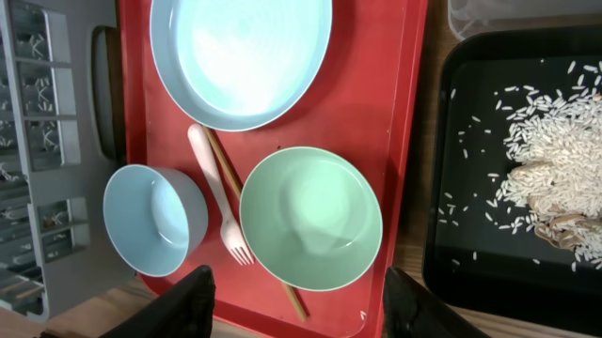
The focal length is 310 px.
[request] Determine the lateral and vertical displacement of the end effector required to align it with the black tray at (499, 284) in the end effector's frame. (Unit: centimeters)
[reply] Right: 15.7 centimeters; down: 11.0 centimeters.
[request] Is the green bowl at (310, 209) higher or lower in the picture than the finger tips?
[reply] Higher.
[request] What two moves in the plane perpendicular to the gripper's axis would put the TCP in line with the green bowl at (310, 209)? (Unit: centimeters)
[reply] Right: 1.1 centimeters; down: 8.3 centimeters.
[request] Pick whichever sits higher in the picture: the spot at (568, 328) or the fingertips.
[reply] The fingertips.
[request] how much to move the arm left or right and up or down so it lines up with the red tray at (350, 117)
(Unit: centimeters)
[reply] Right: 4.4 centimeters; up: 0.2 centimeters.
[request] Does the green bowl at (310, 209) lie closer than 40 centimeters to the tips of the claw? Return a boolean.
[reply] True
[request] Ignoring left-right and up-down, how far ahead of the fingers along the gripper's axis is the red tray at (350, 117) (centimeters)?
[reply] 18.5 centimeters.
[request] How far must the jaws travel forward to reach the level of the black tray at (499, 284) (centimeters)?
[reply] 10.7 centimeters.
